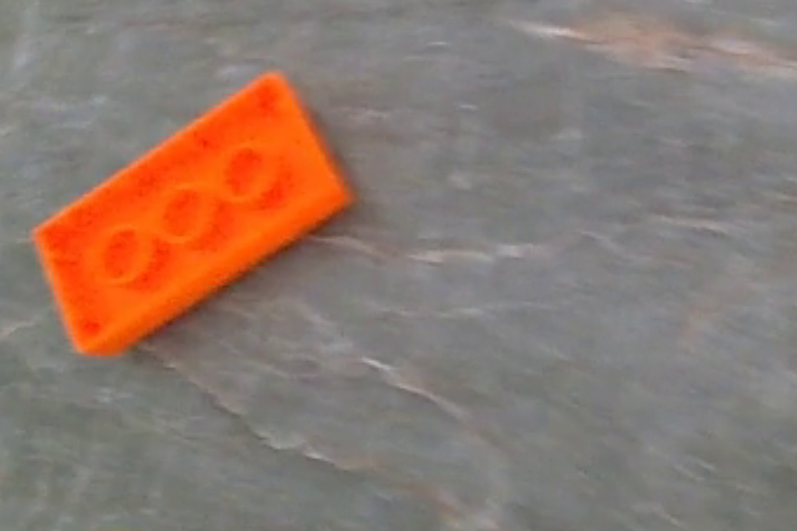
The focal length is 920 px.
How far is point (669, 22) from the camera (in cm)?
19.1
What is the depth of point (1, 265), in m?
0.214
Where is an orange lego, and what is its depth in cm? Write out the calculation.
Pixel: (227, 190)
Opposite edges: (57, 301), (316, 134)
Size in the image = √((316 − 57)² + (301 − 134)²) = 308 px
True size ≈ 6.6 cm
Depth = focal length × true size / size in the image = 920 × 6.6 / 308 = 19.7 cm
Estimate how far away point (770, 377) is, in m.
0.167
